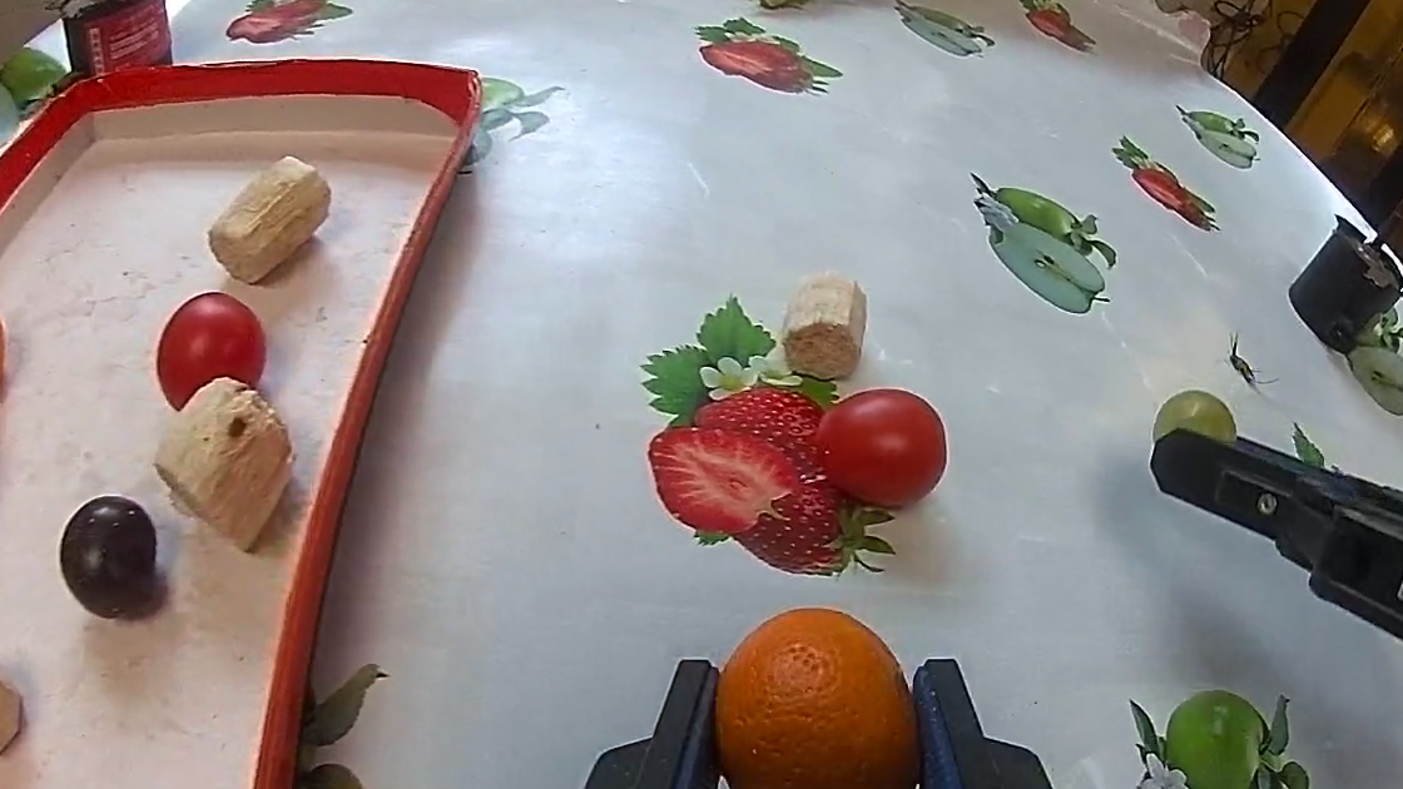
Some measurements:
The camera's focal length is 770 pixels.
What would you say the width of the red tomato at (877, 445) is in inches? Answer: 1.3
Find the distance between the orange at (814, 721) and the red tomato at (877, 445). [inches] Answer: 4.2
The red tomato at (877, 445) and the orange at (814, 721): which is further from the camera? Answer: red tomato
